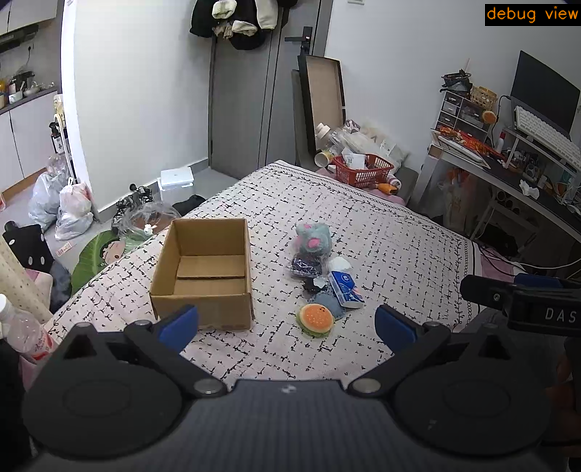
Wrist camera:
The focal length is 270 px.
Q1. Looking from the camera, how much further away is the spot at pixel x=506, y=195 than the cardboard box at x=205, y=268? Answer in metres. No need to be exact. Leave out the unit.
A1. 0.30

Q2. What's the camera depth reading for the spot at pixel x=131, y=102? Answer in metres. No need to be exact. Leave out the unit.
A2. 1.11

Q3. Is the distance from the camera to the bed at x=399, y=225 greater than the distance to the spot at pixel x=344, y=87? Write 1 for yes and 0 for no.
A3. 0

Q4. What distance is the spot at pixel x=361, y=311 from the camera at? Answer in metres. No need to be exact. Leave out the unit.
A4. 0.48

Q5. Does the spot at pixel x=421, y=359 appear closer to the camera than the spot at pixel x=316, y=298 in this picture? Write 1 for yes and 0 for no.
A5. 1

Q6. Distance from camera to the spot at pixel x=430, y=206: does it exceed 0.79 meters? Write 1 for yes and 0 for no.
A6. 1

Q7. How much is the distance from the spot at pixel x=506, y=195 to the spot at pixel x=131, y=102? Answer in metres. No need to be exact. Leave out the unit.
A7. 1.84

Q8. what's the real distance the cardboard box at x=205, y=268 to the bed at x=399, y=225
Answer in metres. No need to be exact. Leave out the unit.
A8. 0.52

